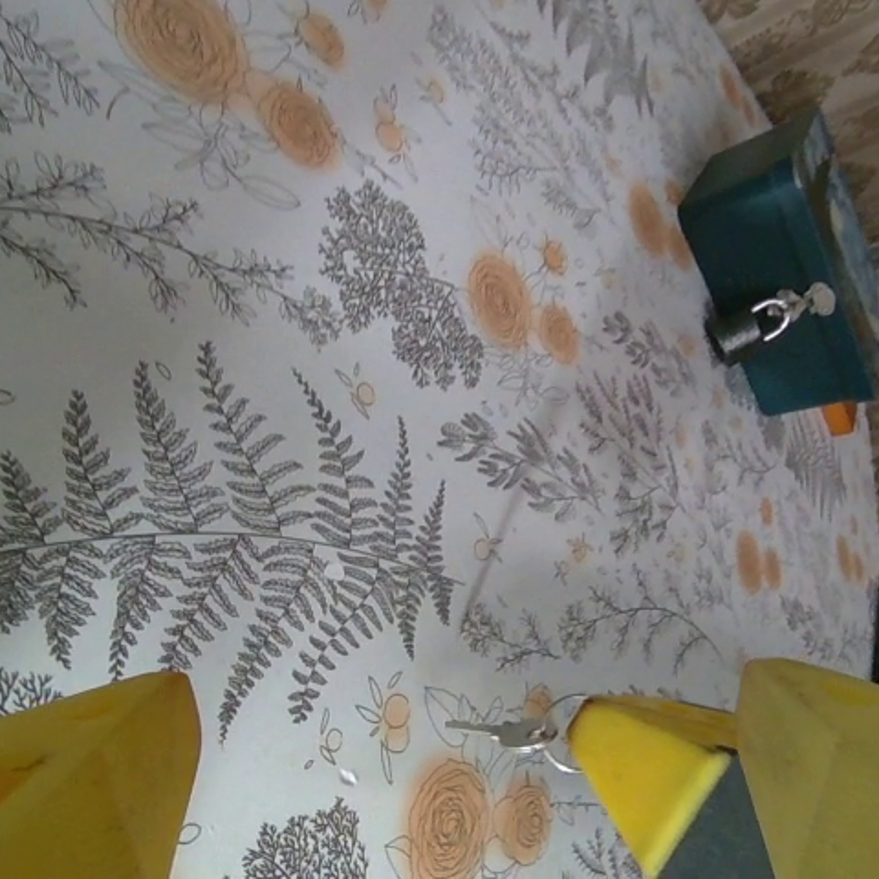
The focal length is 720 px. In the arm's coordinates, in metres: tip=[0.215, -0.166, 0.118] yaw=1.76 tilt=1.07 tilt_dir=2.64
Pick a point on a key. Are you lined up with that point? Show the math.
Key: at (502, 731)
Where the gripper would land if it went straight down: (114, 683)
Gap right in the picture ≈ 0.139 m
Gap up in the picture ≈ -0.020 m
Picture right, in the arm's axes = (cos(yaw), sin(yaw)) = (cos(1.76), sin(1.76)) = (-0.188, 0.982)
Picture up, in the arm's axes = (-sin(yaw), cos(yaw)) = (-0.982, -0.188)
Move = gap right · picture right + gap up · picture up = 0.139 · (-0.188, 0.982) + (-0.020) · (-0.982, -0.188) = (-0.006, 0.140) m
New position = tip + move = (0.215, -0.166) + (-0.006, 0.140) = (0.209, -0.026) m
Distance to move = √((-0.006)² + 0.140²) = 0.140 m
Lined up (within 0.02 m)? 0.140 ≥ 0.02, so no
